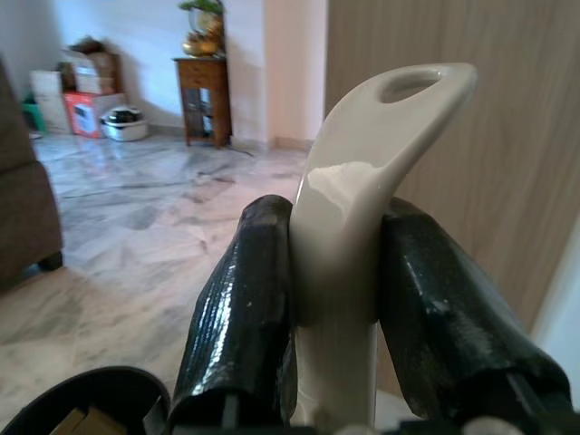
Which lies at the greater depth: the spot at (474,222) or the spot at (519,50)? the spot at (474,222)
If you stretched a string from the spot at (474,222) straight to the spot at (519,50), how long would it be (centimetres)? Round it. 29 cm
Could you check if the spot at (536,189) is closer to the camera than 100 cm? yes
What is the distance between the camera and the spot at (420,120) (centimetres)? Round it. 7 cm
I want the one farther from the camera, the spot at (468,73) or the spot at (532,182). the spot at (532,182)
